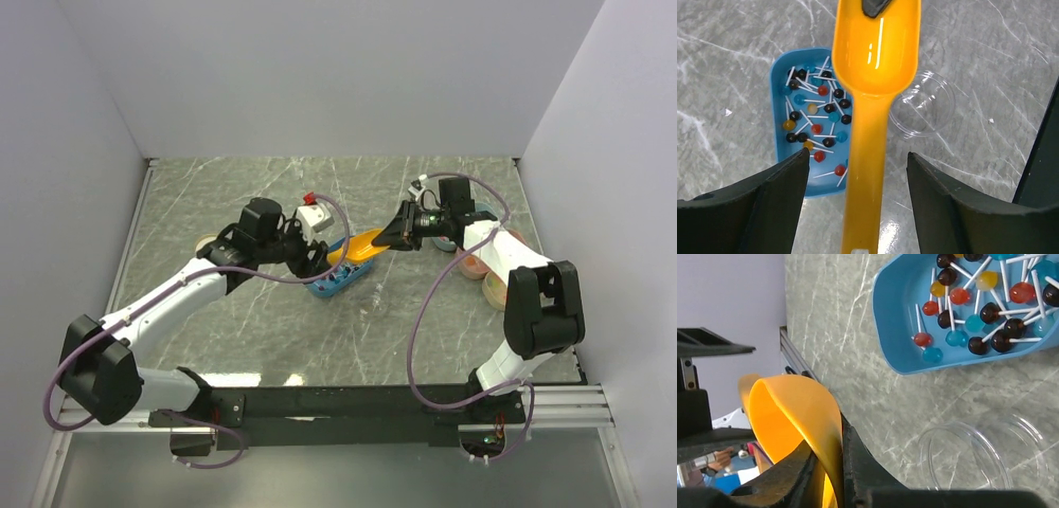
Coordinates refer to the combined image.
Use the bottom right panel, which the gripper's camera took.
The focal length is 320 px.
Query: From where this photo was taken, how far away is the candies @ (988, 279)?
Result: 22.3 centimetres
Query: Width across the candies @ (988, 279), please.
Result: 1.4 centimetres
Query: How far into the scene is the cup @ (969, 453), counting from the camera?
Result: 30.2 centimetres
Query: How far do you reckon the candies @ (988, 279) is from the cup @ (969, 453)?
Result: 16.1 centimetres
